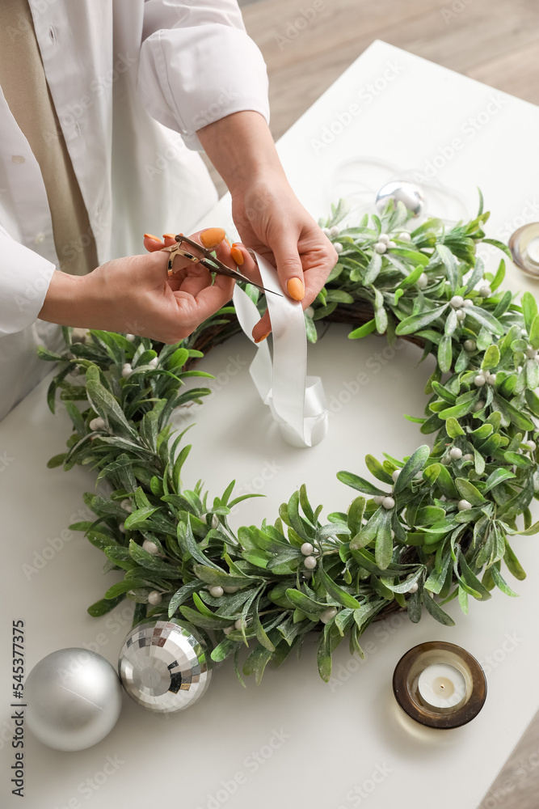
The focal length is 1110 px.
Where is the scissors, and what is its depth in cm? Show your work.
Pixel: (206, 260)
Opposite edges: (162, 247), (282, 296)
Apparent size = sqrt((282 - 162)^2 + (296 - 247)^2) = 130 px
Actual size: about 10.2 cm
Depth = focal length * actual size / apparent size = 1110 * 10.2 / 130 = 87.1 cm
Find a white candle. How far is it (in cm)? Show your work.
Pixel: (442, 686)
Opposite edges: (419, 677), (465, 694)
Apparent size = sqrt((465 - 419)^2 + (694 - 677)^2) = 49 px
Actual size: about 3.7 cm
Depth = focal length * actual size / apparent size = 1110 * 3.7 / 49 = 83.8 cm
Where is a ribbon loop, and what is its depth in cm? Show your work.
Pixel: (285, 366)
Opposite edges: (254, 254), (308, 445)
Apparent size = sqrt((308 - 254)^2 + (445 - 254)^2) = 198 px
Actual size: about 16.3 cm
Depth = focal length * actual size / apparent size = 1110 * 16.3 / 198 = 91.4 cm
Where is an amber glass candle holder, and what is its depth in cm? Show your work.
Pixel: (440, 685)
Opposite edges: (395, 667), (484, 703)
Apparent size = sqrt((484 - 395)^2 + (703 - 667)^2) = 96 px
Actual size: about 7.4 cm
Depth = focal length * actual size / apparent size = 1110 * 7.4 / 96 = 85.6 cm
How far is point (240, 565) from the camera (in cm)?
85.7
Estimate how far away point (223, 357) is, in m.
1.028
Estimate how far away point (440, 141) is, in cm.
115.9
